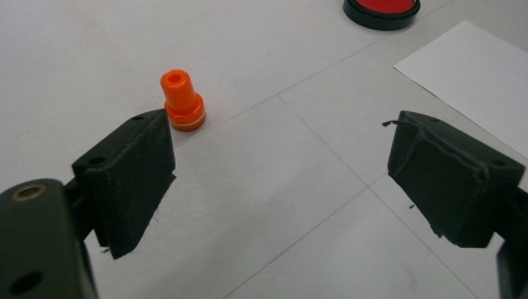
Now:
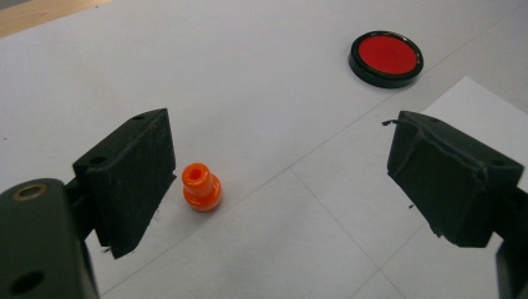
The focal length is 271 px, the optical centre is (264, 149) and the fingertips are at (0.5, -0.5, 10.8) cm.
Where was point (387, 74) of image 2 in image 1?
[383, 13]
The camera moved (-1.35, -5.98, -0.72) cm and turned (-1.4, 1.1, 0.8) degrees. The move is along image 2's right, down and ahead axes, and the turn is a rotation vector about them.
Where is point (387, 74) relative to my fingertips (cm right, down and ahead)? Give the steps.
Same point in image 1: (383, 13)
Lens distortion: small
Without the rotation = (383, 13) rotated by (1.4, -1.1, -0.8) degrees = (376, 4)
Shift in y = 4 - 74 = -70 px
Pixels from centre = 4 - 149 = -145 px
Depth = (focal length * move down - pixels from centre * move ahead) / shift = (271 * (-5.98) - (-145) * (-0.72)) / (-70) = (-1620.58 - 104.4) / (-70) = -1724.98 / (-70) = 24.6 cm
Right of the camera: about 11.3 cm
Down from the camera: about -6.9 cm
Offset = (right, down, depth) - fingertips = (11.3, -6.9, 24.6) - (0.5, -0.5, 10.8) = (10.8, -6.4, 13.8) cm
Would the fingertips close on that exact spot? no
